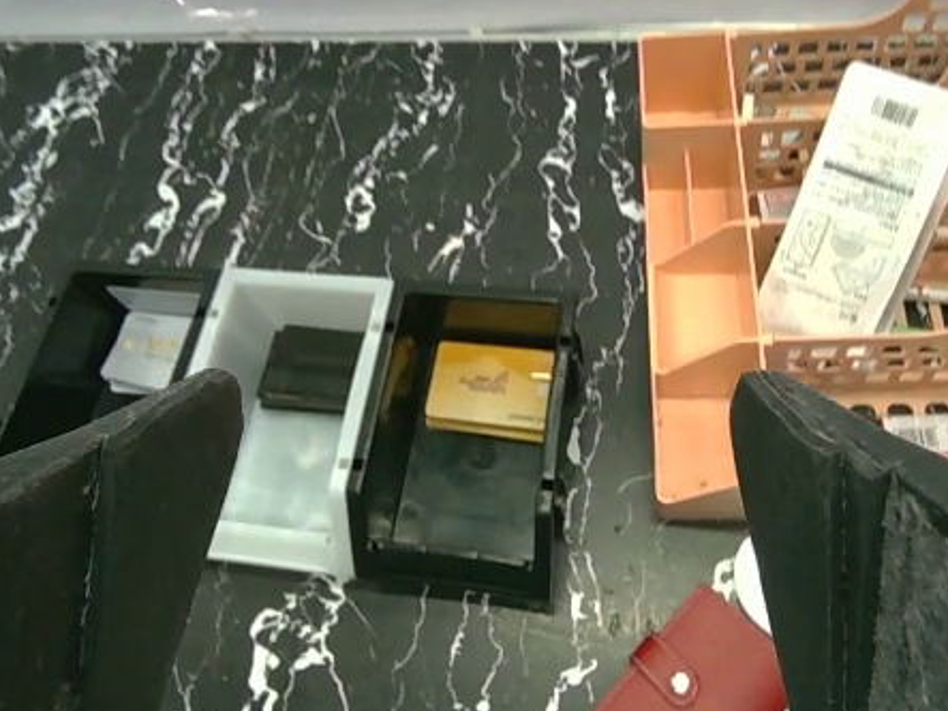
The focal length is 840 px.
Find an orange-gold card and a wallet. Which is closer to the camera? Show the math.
Orange-gold card: pixel (488, 386), depth: about 56.7 cm
Wallet: pixel (696, 699), depth: about 46.2 cm
Compare the depths: 46.2 < 56.7
Answer: wallet
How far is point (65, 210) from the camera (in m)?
0.709
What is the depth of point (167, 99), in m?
0.756
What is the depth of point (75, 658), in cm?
9.1
